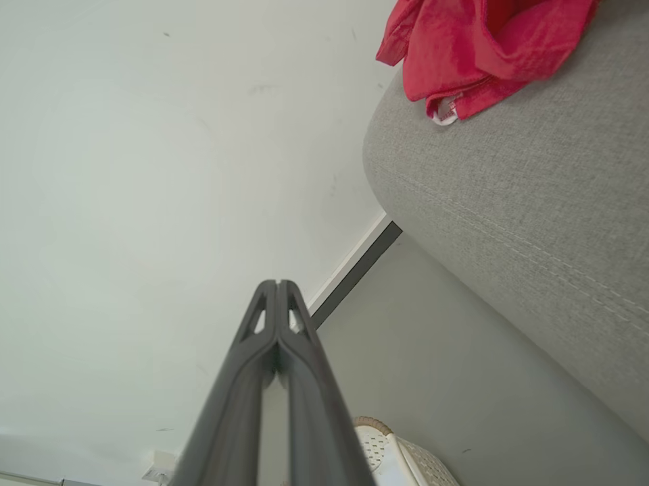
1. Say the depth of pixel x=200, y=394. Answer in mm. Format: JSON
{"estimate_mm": 827}
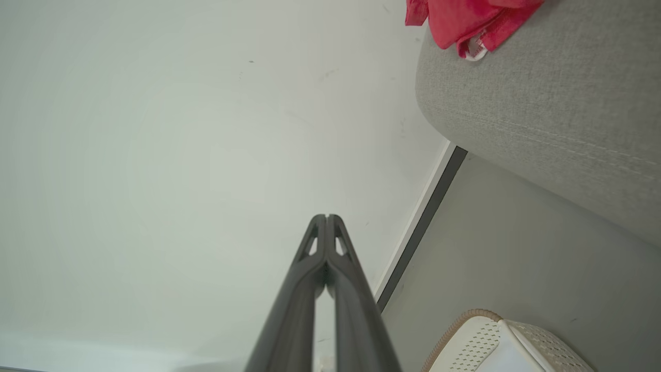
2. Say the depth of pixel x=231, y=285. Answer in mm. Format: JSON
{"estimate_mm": 799}
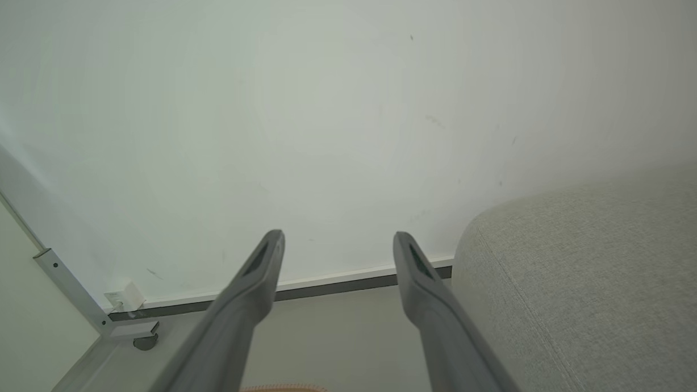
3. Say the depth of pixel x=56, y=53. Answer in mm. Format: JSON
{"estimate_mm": 598}
